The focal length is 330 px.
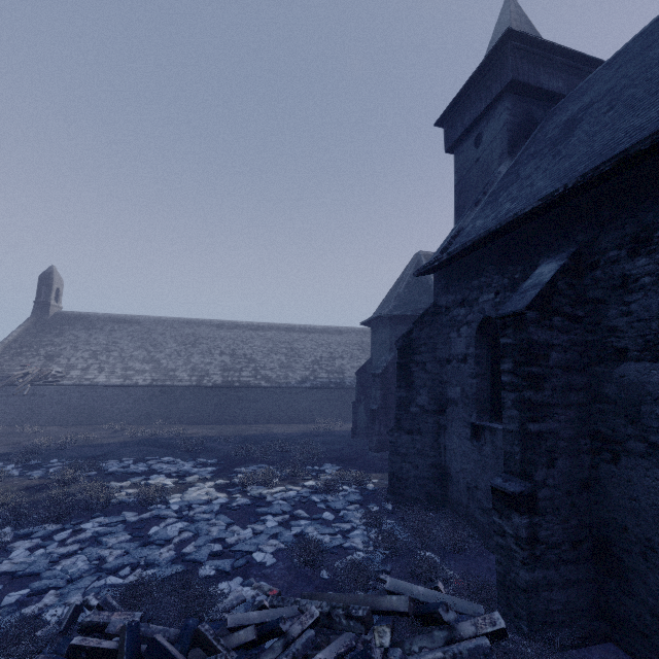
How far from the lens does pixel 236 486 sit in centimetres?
1148

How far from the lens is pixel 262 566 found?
676cm

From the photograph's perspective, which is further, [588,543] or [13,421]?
[13,421]

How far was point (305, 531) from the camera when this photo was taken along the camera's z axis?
8.10m

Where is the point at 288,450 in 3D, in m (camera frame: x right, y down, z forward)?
(-2.02, 6.01, 16.38)

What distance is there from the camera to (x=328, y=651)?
14.0 ft

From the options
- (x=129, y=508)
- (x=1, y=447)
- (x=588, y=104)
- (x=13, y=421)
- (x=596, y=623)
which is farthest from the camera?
(x=13, y=421)

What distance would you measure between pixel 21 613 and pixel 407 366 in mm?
9509

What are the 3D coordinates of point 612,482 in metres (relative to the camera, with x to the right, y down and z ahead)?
(4.38, 2.37, 5.11)

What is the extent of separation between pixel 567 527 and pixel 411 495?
16.9 feet

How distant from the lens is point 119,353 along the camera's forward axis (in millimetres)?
26891

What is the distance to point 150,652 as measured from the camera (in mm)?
4031

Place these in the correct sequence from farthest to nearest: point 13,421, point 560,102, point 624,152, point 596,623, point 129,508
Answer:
1. point 13,421
2. point 560,102
3. point 129,508
4. point 596,623
5. point 624,152

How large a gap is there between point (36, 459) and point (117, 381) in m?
11.5

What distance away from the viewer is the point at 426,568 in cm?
620

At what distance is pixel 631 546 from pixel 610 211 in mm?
5117

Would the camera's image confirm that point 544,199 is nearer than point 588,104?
Yes

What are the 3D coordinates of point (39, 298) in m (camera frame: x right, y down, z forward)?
(-25.48, -2.76, 28.97)

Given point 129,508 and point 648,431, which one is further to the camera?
point 129,508

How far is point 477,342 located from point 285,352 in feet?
78.3

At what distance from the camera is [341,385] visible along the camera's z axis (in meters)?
28.3

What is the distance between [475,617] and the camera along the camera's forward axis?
16.0 feet

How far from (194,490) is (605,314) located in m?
11.8
